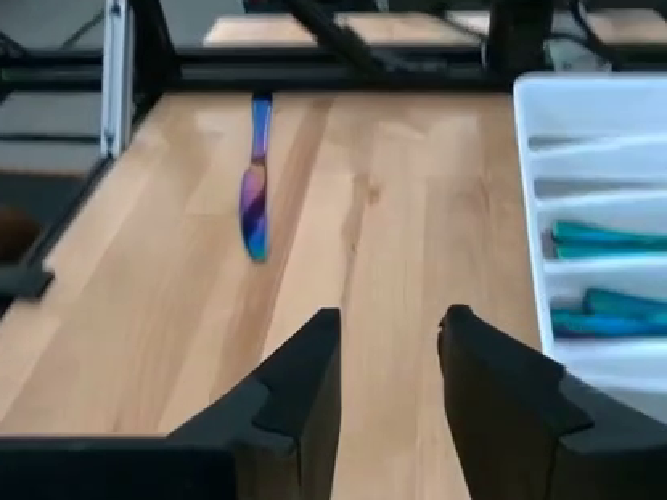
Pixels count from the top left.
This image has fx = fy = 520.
**Is the knife seen at x=256, y=185 at a distance of less than 0.1 meters from the tips of the gripper fingers? Return a boolean.**
False

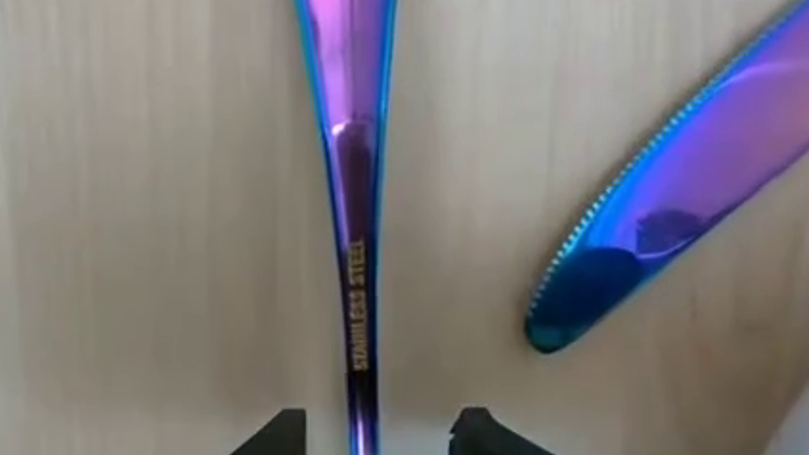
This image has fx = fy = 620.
**Is the rainbow-metal spoon seen at x=352, y=224 at a distance of less than 0.063 meters from the tips of the gripper fingers? Return a boolean.**
True

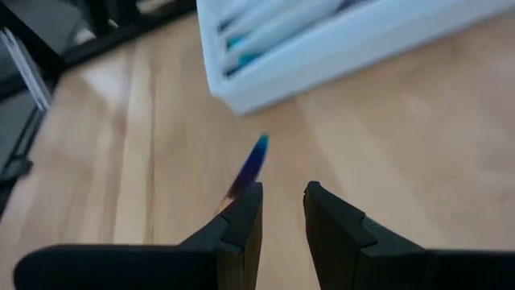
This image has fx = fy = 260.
**Is the tray seen at x=323, y=40 at a distance of less than 0.2 meters from the tips of the gripper fingers? Return a boolean.**
False

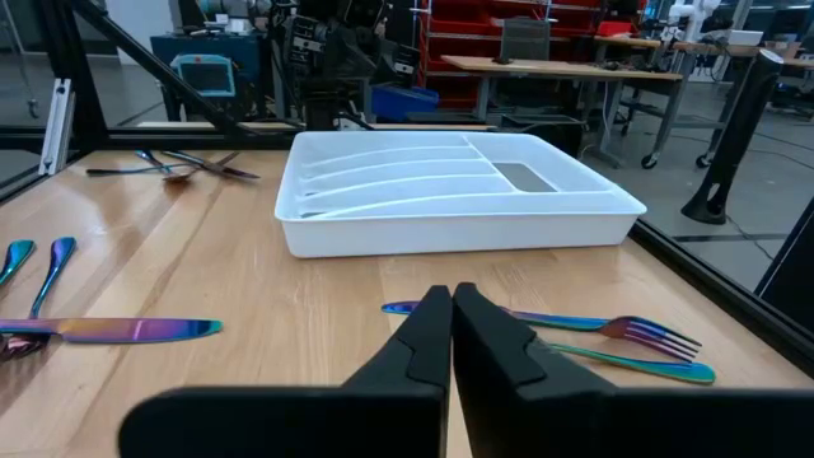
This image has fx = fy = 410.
**Is the fork seen at x=611, y=333 at a distance of less than 0.5 meters from the tips of the gripper fingers? Return a boolean.**
True

